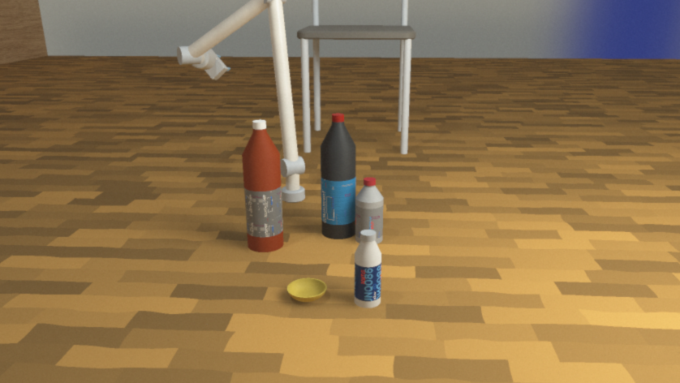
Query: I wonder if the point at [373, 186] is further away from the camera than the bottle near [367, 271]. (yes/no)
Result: Yes.
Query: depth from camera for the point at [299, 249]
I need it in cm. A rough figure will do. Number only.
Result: 136
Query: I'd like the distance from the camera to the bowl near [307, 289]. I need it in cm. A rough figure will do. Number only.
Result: 117
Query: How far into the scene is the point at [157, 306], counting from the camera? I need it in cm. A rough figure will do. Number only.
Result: 112
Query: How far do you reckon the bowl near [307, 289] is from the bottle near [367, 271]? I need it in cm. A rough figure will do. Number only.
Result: 16
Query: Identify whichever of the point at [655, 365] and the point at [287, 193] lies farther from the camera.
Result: point at [287, 193]
